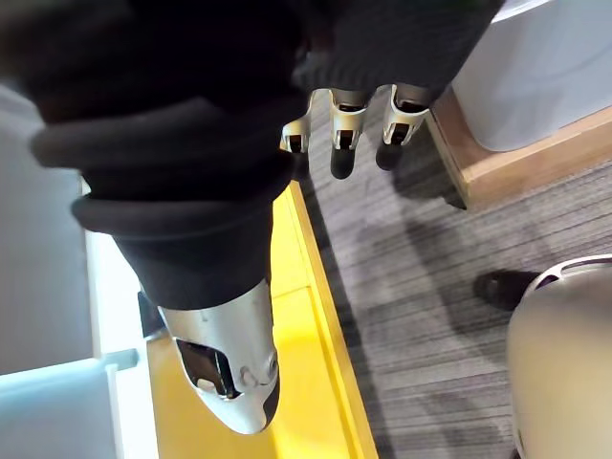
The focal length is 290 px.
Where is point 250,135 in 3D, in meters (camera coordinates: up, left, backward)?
(0.019, 0.009, -0.054)

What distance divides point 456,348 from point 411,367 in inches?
3.67

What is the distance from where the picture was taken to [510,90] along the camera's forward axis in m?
0.248

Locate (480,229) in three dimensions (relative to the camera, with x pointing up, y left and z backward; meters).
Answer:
(0.020, -0.340, -0.547)

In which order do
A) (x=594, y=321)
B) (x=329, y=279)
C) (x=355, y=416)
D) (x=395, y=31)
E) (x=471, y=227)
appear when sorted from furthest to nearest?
(x=329, y=279)
(x=471, y=227)
(x=355, y=416)
(x=594, y=321)
(x=395, y=31)

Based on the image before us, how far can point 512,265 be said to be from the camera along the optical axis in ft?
1.695

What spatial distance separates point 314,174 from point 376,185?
168 mm

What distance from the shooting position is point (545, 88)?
0.835 feet

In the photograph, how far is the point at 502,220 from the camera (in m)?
0.532

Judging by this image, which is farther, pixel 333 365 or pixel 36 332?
pixel 36 332

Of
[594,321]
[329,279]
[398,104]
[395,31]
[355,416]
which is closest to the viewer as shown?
[395,31]

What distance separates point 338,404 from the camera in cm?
43.7

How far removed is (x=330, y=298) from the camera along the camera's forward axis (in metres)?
0.518

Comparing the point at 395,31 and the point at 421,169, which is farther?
the point at 421,169

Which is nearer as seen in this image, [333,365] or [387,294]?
[333,365]

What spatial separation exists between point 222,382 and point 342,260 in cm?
61.2

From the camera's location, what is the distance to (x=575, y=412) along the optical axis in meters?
0.141

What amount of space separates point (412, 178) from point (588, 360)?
52.4cm

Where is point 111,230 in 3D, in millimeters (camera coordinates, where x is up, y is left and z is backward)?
(2, 37, -57)

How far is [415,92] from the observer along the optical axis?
0.374 ft

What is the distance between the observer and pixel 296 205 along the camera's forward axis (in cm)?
54.6

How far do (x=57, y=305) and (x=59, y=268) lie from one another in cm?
12.0

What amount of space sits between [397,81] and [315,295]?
0.428 meters
